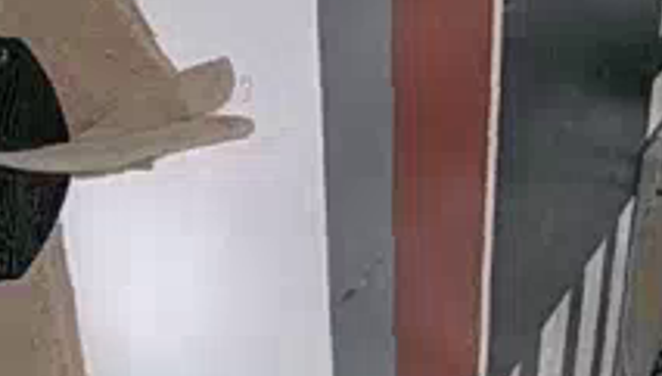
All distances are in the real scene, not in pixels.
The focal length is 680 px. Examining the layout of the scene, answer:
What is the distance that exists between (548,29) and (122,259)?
137.28 inches

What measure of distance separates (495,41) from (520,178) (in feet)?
2.888

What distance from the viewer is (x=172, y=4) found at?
35.6 centimetres

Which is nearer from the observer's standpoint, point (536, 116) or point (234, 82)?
point (234, 82)

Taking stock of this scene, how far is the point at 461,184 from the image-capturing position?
2.993 meters

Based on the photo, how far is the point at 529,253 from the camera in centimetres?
392.8

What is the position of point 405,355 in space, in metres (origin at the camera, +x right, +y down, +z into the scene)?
(0.305, 0.696, 2.858)

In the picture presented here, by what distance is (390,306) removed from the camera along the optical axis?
260.4cm

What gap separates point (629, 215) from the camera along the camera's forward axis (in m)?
6.069

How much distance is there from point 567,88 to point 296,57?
149.90 inches

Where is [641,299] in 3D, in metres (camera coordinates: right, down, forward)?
(3.136, 1.126, 7.036)

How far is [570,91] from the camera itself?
4009 millimetres

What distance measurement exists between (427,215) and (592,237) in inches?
108.78

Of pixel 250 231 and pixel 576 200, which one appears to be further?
pixel 576 200

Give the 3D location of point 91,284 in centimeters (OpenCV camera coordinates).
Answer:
(-12.7, 5.1, 35.2)

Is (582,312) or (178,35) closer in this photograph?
(178,35)

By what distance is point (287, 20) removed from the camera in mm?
436

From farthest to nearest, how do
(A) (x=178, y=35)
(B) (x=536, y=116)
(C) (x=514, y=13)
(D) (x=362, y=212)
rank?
(B) (x=536, y=116)
(C) (x=514, y=13)
(D) (x=362, y=212)
(A) (x=178, y=35)

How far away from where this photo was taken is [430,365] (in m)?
3.095

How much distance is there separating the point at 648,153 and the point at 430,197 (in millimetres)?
4294

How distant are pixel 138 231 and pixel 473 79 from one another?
8.682 ft

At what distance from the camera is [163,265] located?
0.392 metres

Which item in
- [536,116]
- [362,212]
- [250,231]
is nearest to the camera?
[250,231]
